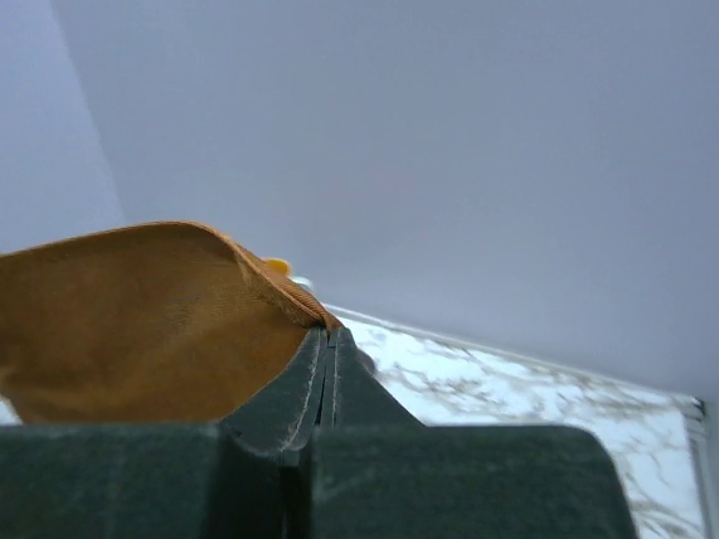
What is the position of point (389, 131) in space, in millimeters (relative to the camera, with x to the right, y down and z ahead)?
(47, -213, 766)

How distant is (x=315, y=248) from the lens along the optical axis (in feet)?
3.124

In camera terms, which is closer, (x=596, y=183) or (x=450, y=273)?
(x=596, y=183)

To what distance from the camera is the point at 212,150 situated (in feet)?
3.007

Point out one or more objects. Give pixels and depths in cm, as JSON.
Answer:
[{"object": "napkin", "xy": [108, 310], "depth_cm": 17.3}]

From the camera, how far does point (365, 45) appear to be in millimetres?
709

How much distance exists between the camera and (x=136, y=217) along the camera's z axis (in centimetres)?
109.9

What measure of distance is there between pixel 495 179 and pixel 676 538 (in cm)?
53.1

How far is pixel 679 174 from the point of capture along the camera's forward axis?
64.7cm

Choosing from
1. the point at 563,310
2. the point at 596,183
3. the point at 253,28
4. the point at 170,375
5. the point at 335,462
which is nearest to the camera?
the point at 335,462

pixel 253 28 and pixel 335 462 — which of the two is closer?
pixel 335 462

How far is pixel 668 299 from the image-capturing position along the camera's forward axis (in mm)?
744

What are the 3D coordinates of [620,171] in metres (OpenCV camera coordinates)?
(0.354, -0.132, 0.674)

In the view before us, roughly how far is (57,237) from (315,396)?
41.43 inches

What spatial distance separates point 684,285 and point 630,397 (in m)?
0.209

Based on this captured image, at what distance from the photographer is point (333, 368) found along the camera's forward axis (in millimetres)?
108

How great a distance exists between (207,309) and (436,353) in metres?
0.773

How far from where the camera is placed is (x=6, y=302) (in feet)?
0.570
